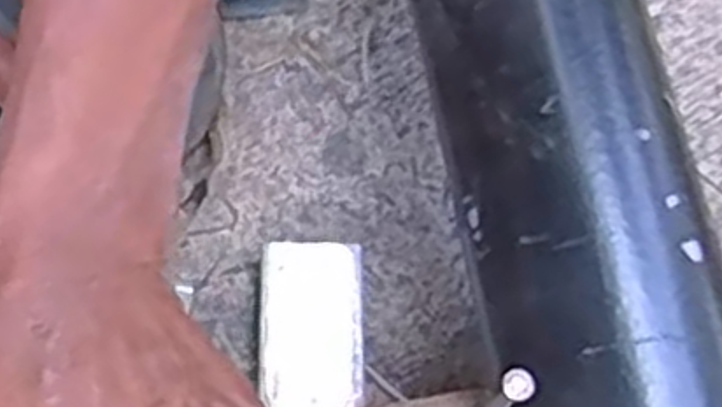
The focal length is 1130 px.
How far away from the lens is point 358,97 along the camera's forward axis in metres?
0.47

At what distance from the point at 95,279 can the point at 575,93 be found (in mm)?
154

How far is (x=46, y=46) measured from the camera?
28.5 centimetres

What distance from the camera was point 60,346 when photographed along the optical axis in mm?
283

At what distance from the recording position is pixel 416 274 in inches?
17.48

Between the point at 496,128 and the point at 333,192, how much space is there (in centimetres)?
13.0

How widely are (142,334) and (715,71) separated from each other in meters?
0.30

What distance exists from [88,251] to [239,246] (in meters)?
0.15

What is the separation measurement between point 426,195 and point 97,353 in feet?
0.65

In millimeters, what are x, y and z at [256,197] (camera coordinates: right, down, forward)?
(-42, -3, 451)

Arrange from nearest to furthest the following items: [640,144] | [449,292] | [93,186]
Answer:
[93,186] < [640,144] < [449,292]

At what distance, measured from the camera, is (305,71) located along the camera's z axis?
47.3cm

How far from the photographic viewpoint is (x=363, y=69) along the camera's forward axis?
0.47 meters

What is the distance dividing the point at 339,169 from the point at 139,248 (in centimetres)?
16.6

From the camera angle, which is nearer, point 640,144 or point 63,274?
point 63,274

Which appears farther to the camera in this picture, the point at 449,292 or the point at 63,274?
the point at 449,292

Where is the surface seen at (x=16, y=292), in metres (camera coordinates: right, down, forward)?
(-0.089, 0.023, 0.286)

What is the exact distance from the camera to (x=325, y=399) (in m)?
0.41

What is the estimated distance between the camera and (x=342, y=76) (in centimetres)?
47.3

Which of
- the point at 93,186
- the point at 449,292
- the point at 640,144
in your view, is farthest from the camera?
the point at 449,292

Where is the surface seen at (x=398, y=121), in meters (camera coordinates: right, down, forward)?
(0.015, -0.034, 0.467)

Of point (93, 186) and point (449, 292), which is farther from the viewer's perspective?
point (449, 292)

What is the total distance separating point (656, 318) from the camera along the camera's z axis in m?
0.31
